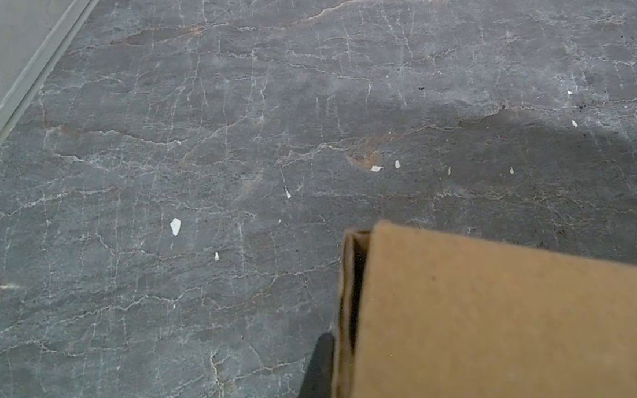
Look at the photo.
The spot at (283, 378) has a depth from the camera of 0.22 m.
Along the camera's viewing axis, the spot at (281, 66) is 0.29 m out.
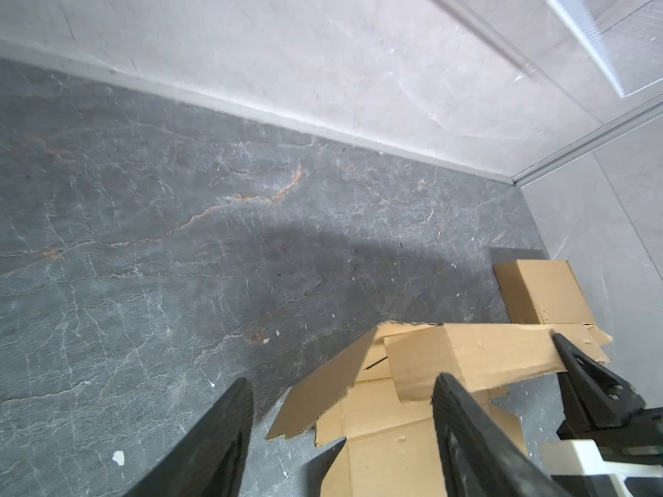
The spot at (183, 112) has a depth from the camera of 0.33 m.
Along the camera's viewing axis, the spot at (365, 331) is 0.36 m out.
